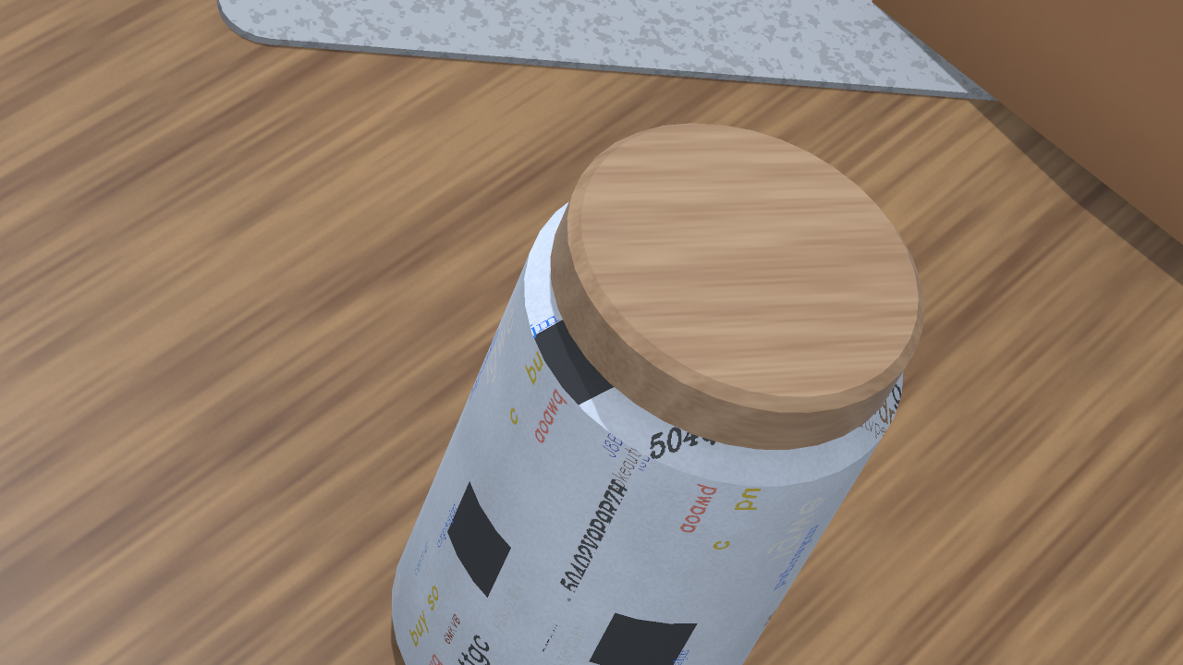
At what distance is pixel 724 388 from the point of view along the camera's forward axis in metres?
0.47

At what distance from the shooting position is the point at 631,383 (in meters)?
0.48

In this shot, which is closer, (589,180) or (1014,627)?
(589,180)

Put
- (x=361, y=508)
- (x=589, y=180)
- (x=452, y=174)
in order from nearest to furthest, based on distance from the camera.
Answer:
(x=589, y=180), (x=361, y=508), (x=452, y=174)

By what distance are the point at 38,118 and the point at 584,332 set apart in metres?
0.21

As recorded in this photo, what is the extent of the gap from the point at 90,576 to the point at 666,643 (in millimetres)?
126

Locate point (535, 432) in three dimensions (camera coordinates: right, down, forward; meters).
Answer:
(-0.010, 0.018, 0.502)

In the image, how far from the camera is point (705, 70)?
2.367 feet

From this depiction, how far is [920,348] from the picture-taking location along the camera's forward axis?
682 millimetres

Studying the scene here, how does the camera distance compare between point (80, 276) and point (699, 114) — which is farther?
point (699, 114)

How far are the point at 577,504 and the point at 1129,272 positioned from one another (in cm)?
26.8

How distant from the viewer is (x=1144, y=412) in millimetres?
691

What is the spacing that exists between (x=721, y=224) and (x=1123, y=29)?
24.8 cm

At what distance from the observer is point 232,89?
66.9 cm

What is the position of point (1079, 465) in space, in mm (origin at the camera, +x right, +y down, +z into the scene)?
(120, 33, 672)

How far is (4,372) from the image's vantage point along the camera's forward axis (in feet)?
1.95

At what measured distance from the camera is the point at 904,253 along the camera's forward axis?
0.51 meters

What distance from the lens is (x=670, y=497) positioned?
492 mm

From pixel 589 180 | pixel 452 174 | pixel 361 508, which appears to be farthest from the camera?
pixel 452 174

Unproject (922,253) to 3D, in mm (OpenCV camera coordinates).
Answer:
(86, -20, 704)

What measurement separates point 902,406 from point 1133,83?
11.8cm

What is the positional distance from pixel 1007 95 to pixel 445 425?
211 mm

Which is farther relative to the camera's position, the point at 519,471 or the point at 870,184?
the point at 870,184
